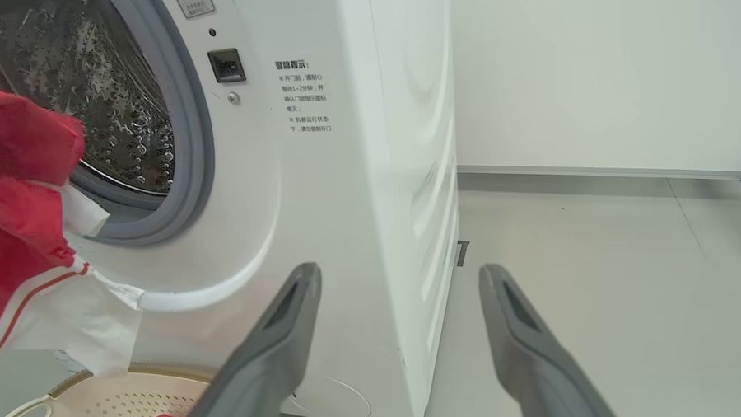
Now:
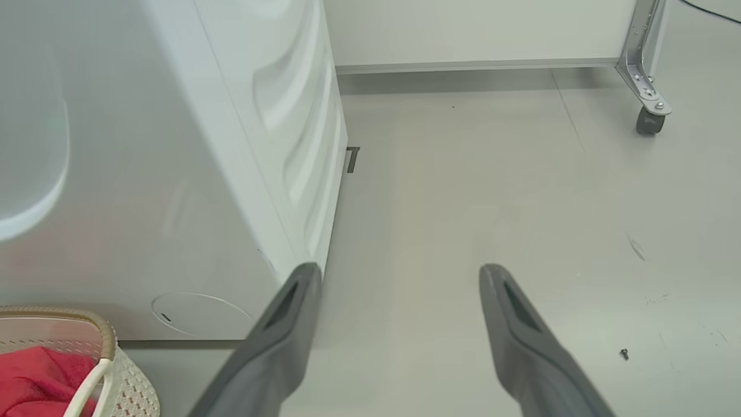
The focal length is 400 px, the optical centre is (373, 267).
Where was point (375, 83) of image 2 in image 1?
[484, 181]
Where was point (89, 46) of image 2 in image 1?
[310, 181]
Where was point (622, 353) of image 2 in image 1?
out of view
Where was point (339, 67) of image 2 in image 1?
[458, 168]
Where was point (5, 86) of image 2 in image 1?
[227, 197]
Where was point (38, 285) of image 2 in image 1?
[194, 349]
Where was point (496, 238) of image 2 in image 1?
[613, 350]
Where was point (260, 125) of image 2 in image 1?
[411, 236]
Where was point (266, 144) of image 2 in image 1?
[413, 252]
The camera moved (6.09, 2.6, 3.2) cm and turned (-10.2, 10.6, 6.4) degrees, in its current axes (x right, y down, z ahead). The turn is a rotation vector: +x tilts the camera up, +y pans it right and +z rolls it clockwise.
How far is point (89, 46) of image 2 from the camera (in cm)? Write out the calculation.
In image 1: (310, 181)
Lens distortion: small
Corrected for the turn = (310, 181) rotated by (10.2, -10.6, -6.4) degrees = (210, 109)
Disparity in x = 210 - 89 = 121 px
Pixels from centre = 210 - 373 = -163 px
Depth = (focal length · move right - pixels from centre · move ahead) / disparity = (400 · 6.09 - (-163) · 3.2) / 121 = (2436 - (-521.6)) / 121 = 2957.6 / 121 = 24.4 cm
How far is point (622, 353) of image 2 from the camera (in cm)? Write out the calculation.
In image 1: out of view, so can't triangulate
Estimated depth ≈ 49.1 cm
